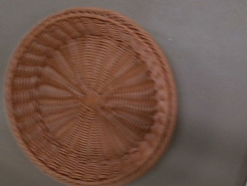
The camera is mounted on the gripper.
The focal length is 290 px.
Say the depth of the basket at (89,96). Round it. Estimated at 51 centimetres.
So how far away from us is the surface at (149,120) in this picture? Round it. 49 centimetres from the camera.
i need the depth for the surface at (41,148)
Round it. Looks like 52 centimetres.
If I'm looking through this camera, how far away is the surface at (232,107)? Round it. Looks like 47 centimetres.
